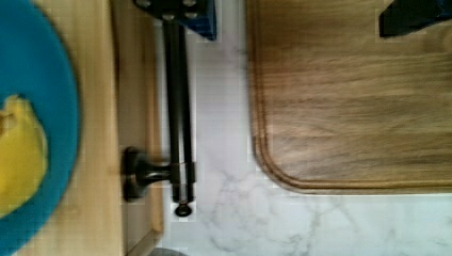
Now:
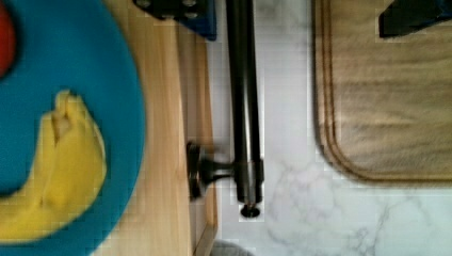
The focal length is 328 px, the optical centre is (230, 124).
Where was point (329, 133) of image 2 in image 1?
[262, 144]
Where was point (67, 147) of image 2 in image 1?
[10, 141]
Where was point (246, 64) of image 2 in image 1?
[179, 79]
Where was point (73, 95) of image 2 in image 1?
[20, 99]
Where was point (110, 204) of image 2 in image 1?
[47, 194]
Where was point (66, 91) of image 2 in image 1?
[15, 96]
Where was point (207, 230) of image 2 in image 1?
[150, 235]
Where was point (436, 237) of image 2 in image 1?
[363, 241]
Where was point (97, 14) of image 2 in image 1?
[44, 32]
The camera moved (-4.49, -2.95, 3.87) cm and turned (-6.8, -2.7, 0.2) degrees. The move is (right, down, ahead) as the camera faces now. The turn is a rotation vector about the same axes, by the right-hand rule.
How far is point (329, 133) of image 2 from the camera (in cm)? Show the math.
Same point in image 1: (262, 144)
Lens distortion: small
With the camera's turn undone = (262, 144) rotated by (6.8, 2.7, -0.2) degrees = (278, 105)
Disparity in x = 278 - 329 = -51 px
Pixels from centre = 278 - 230 = 48 px
Depth = (focal length * move right - pixels from centre * move ahead) / disparity = (328 * (-4.49) - 48 * 3.87) / (-51) = (-1472.72 - 185.76) / (-51) = -1658.48 / (-51) = 32.5 cm
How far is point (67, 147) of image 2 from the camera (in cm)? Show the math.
Same point in image 1: (10, 141)
Lens distortion: small
With the camera's turn undone = (10, 141) rotated by (6.8, 2.7, -0.2) degrees = (32, 103)
Disparity in y = 103 - 147 = -44 px
Pixels from centre = 103 - 124 = -21 px
Depth = (focal length * move down - pixels from centre * move ahead) / disparity = (328 * (-2.95) - (-21) * 3.87) / (-44) = (-967.6 - (-81.27)) / (-44) = -886.33 / (-44) = 20.1 cm
